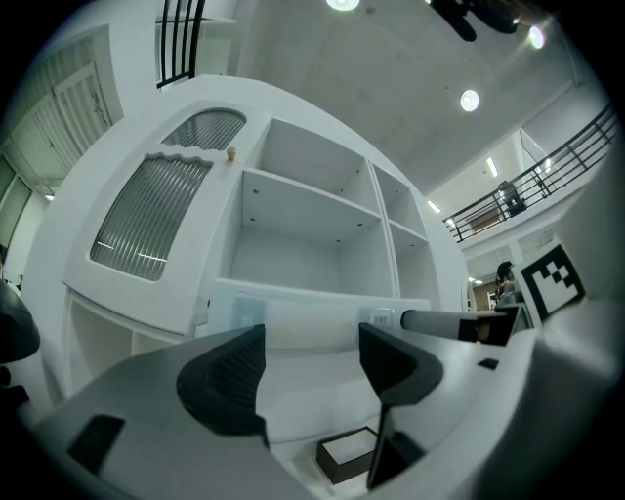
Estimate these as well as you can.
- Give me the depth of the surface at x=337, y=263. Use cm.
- 58.9 cm
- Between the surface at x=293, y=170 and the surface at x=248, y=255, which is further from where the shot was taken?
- the surface at x=293, y=170
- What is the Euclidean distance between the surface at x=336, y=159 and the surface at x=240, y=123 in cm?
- 39.2 cm
